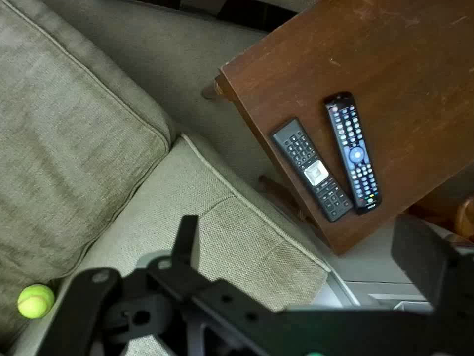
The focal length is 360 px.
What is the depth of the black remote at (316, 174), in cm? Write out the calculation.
Real size: about 18.3 cm
Edges: (283, 125), (343, 214)
Apparent size = sqrt((343 - 283)^2 + (214 - 125)^2) = 107 px
Depth = focal length * real size / apparent size = 360 * 18.3 / 107 = 61.6 cm
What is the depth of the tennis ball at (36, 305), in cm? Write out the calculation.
Real size: about 6.4 cm
Edges: (36, 284), (36, 318)
Apparent size = 318 - 284 = 34 px
Depth = focal length * real size / apparent size = 360 * 6.4 / 34 = 67.8 cm
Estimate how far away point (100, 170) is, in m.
0.703
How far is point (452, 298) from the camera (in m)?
0.092
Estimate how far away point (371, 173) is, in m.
0.607
